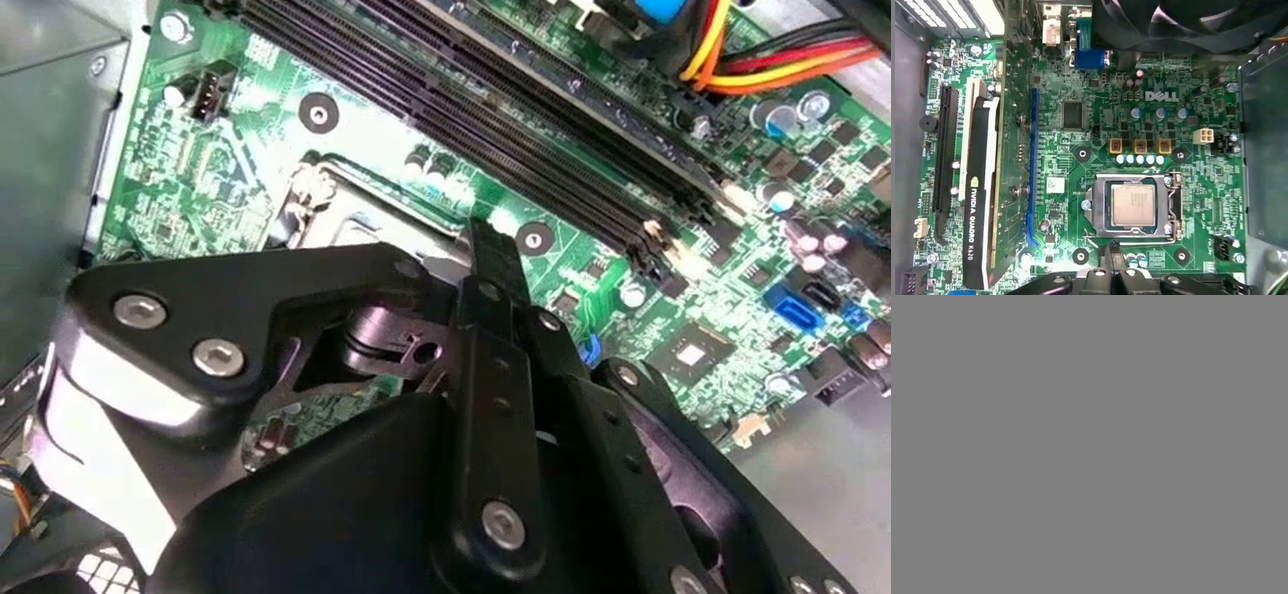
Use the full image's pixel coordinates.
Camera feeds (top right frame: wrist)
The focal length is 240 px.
In real life, the CPU socket at 1132,206 is about 6.8 centimeters long.
By my estimate, the CPU socket at 1132,206 is 17.7 centimeters from the camera.
The width of the CPU socket at 1132,206 is 4.5 centimeters.
